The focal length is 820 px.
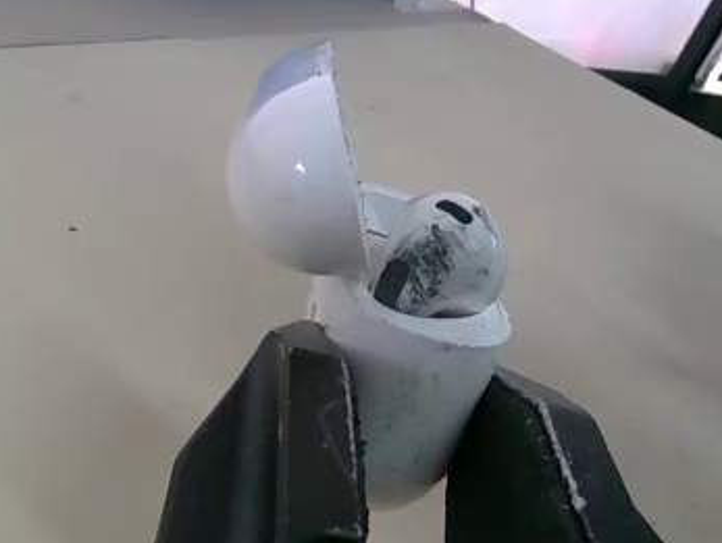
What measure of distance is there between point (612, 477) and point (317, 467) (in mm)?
28

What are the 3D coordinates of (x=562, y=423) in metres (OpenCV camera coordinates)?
(0.020, 0.015, 0.080)

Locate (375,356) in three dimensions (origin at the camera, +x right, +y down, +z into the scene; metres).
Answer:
(0.001, 0.008, 0.080)

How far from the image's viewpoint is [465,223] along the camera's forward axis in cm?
8.5

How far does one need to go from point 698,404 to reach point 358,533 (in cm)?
25.6

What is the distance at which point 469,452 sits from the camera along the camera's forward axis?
3.50 inches

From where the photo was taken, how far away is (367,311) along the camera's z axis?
0.259 ft

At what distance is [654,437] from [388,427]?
0.202 metres

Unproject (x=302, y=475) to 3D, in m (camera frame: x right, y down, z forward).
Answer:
(-0.005, 0.016, 0.064)

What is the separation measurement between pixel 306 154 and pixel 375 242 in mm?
12

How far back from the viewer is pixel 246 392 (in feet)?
0.252

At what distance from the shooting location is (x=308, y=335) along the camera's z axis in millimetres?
82

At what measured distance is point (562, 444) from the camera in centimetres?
7.7

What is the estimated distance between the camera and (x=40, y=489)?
0.506 feet

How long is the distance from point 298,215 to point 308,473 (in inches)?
0.95

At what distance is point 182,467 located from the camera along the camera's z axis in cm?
7.2

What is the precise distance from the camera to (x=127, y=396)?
0.602ft
